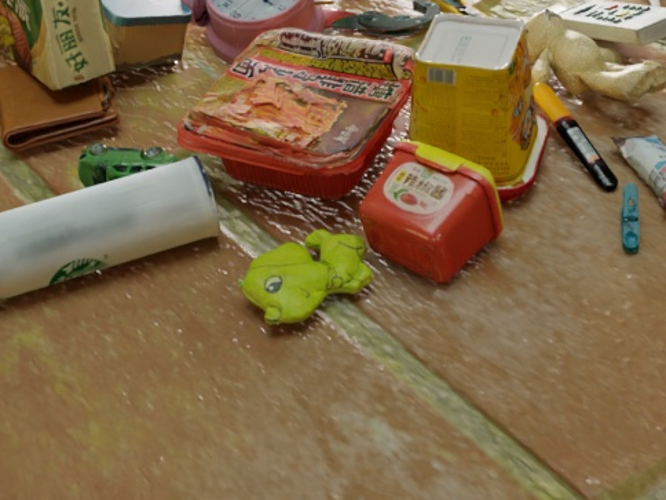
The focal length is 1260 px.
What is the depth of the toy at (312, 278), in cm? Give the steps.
Edges: (248, 300), (366, 242)
Real span ≈ 9.8 cm
Span in pixels = √((366 − 248)² + (300 − 242)²) = 131 px
Distance from the camera = focal length × real span / span in pixels = 1260 × 9.8 / 131 = 94.3 cm
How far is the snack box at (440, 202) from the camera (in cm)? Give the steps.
Edges: (382, 170), (495, 239)
Real span ≈ 10.0 cm
Span in pixels = √((495 − 382)² + (239 − 170)²) = 132 px
Distance from the camera = focal length × real span / span in pixels = 1260 × 10.0 / 132 = 95.5 cm
